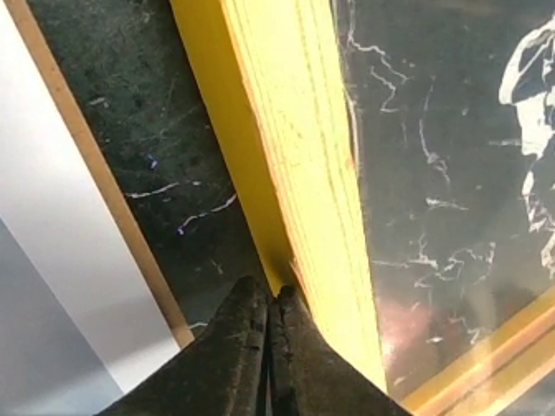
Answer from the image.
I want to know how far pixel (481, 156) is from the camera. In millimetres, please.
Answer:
184 millimetres
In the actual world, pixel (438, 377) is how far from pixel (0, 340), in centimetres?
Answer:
18.0 centimetres
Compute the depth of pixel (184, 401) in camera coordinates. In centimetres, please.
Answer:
8.3 centimetres
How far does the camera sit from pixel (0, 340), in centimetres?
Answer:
12.1 centimetres
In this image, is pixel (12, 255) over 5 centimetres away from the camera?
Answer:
yes
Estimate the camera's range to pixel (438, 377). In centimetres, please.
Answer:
26.1 centimetres
